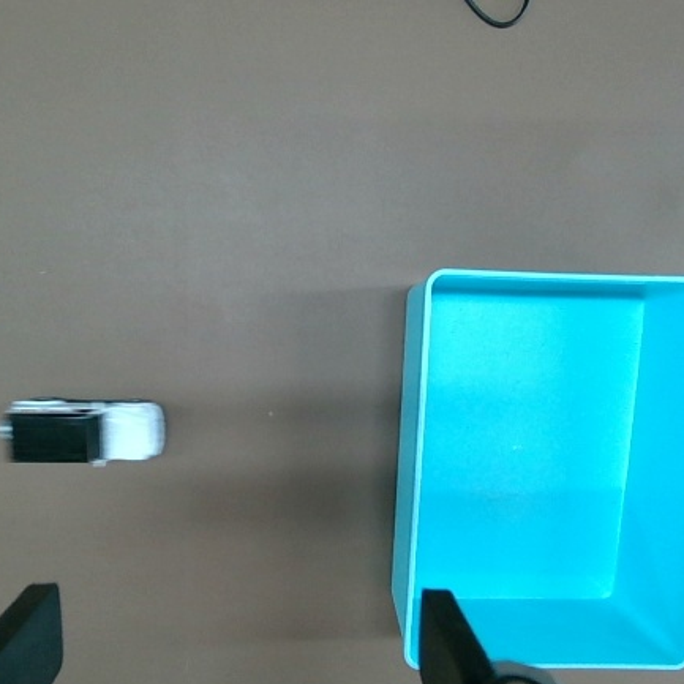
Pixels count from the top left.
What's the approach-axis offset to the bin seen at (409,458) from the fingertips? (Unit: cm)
33.1cm ahead.
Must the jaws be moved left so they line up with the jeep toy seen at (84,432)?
yes
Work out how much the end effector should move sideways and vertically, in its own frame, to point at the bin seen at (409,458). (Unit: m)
Move the gripper 0.114m to the right and 0.042m down.
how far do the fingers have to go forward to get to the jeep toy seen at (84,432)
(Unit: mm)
About 297mm, forward only.
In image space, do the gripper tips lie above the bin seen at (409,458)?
No.
